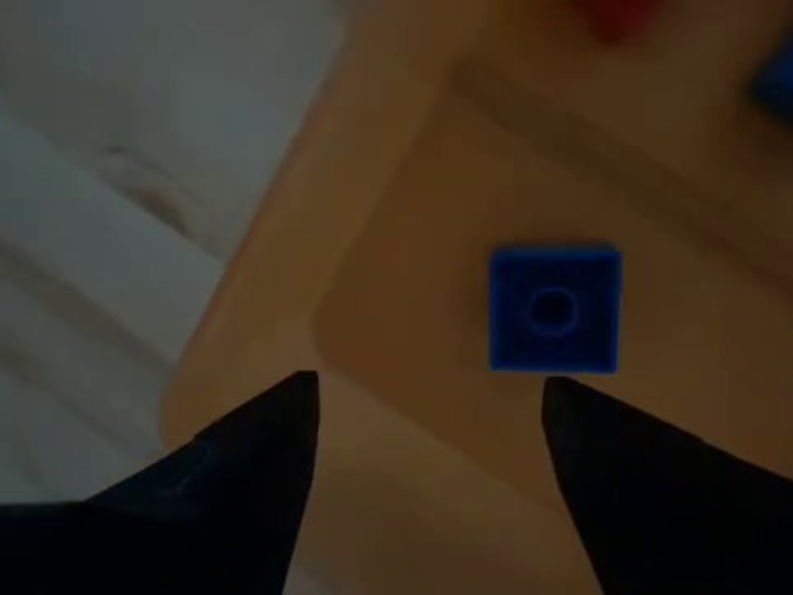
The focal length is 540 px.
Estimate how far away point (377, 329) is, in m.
0.172
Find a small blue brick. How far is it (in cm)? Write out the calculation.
Pixel: (552, 283)
Endpoints: (489, 309), (618, 309)
Span in the image = 618 - 489 = 129 px
Physical span ≈ 3.2 cm
Distance = focal length × physical span / span in the image = 540 × 3.2 / 129 = 13.4 cm
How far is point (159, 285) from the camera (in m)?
0.184
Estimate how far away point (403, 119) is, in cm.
15.3
